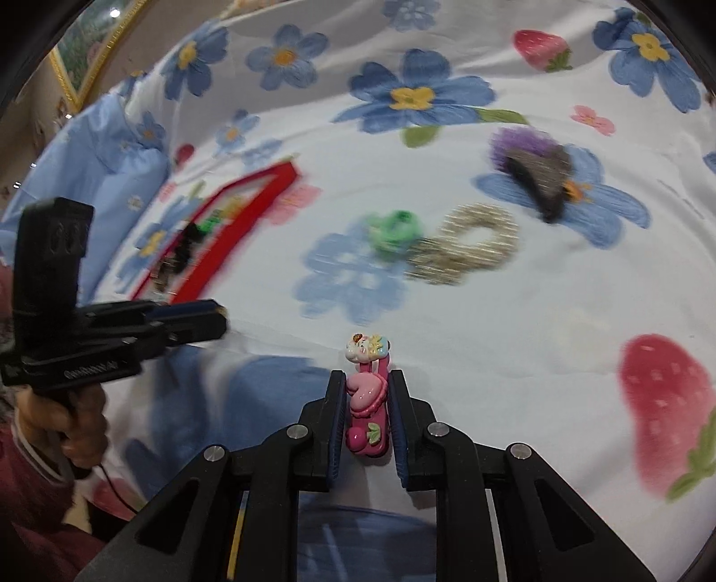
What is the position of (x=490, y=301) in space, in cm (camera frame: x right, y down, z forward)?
(7.9, -0.4, 15.9)

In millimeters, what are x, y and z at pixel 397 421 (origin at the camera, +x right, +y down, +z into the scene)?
(12, 39, 89)

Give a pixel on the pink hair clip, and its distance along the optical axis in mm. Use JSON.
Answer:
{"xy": [366, 414], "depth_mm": 108}

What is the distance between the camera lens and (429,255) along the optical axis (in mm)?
193

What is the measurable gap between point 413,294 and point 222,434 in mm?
156

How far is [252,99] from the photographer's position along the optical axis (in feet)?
1.513

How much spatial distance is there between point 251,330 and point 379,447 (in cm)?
15.1

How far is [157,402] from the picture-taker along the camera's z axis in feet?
0.594

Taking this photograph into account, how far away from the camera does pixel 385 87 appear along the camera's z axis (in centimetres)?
39.7

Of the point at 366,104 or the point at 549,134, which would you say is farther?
the point at 366,104

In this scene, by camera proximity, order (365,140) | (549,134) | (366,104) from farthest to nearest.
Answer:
(366,104) > (365,140) > (549,134)

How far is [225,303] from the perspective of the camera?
9.63 inches

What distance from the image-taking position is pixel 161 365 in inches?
7.39

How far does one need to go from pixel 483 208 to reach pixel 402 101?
34.1cm

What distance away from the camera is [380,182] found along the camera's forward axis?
10.66 inches

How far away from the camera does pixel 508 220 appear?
0.176m

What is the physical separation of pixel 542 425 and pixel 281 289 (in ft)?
0.696

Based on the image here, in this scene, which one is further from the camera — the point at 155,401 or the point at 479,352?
the point at 155,401
